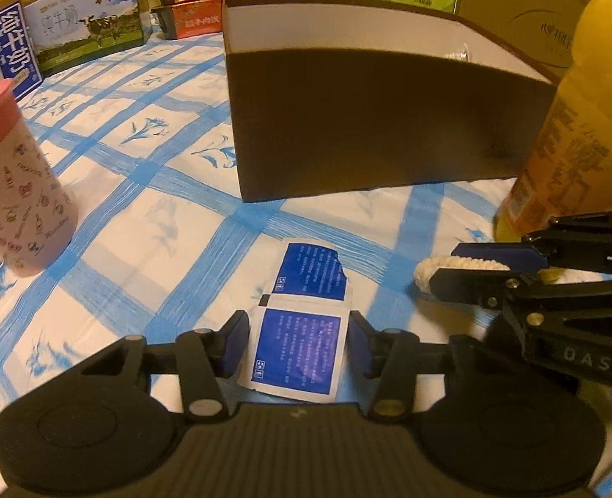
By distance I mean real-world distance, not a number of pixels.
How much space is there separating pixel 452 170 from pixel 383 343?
209 millimetres

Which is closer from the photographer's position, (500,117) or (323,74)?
(323,74)

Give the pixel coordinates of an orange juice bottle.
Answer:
(581, 121)

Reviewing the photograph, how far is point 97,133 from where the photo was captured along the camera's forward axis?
294 millimetres

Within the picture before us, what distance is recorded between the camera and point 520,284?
0.116 m

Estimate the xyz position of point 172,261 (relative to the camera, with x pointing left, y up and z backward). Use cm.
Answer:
(9.0, -0.9, -20.1)

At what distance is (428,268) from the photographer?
0.543ft

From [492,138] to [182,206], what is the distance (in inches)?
10.50

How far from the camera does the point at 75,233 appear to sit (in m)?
0.208

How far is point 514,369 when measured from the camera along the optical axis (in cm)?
6.5

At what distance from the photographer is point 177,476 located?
1.56 inches

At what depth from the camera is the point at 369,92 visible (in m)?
0.177

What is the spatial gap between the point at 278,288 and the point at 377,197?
0.415ft

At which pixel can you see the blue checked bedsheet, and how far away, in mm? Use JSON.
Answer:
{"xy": [146, 234], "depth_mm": 212}

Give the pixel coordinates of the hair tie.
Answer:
[454,265]

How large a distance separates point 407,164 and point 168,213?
0.191 metres

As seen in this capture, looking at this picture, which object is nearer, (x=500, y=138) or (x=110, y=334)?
(x=110, y=334)

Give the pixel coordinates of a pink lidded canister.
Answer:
[13,184]

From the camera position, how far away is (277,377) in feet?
0.452

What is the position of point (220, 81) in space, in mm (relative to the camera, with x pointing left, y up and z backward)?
(113, 221, -367)

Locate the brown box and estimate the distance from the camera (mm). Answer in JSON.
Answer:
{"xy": [374, 116], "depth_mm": 193}
